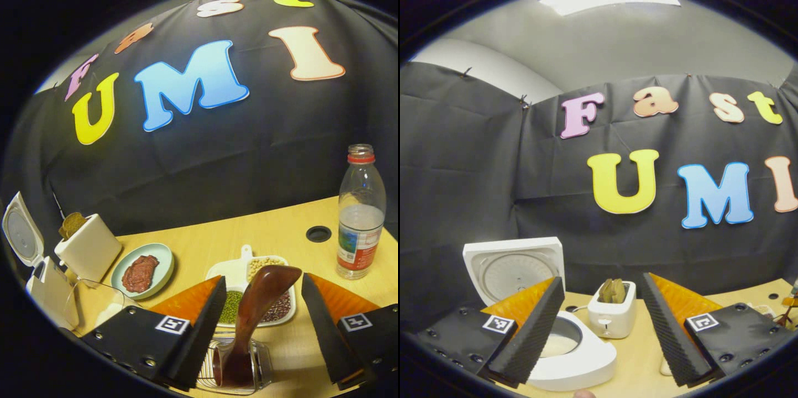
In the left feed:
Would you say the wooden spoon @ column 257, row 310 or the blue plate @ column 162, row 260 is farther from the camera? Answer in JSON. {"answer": "blue plate"}
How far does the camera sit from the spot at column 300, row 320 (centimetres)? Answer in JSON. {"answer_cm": 14.7}
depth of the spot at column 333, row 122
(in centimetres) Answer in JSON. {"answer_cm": 32.2}
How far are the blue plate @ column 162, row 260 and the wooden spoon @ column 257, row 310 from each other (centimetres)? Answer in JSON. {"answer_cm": 36.2}
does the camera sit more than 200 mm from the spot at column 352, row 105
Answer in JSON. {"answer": true}
